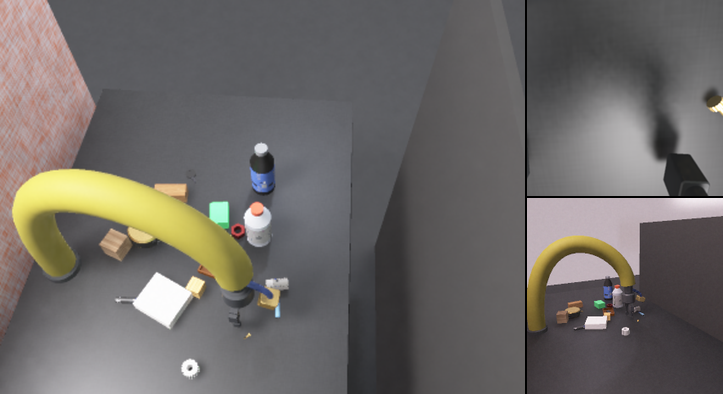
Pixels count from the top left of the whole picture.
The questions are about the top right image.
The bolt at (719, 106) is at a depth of 0.093m.
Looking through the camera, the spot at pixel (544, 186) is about 0.103m away.
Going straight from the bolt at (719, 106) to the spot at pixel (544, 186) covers 0.093m.
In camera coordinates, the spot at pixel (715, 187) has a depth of 0.118m.
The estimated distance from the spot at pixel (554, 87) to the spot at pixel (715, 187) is 0.100m.
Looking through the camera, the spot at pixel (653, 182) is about 0.111m away.
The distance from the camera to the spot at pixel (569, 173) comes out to 0.103m.
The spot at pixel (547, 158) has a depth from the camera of 0.098m.
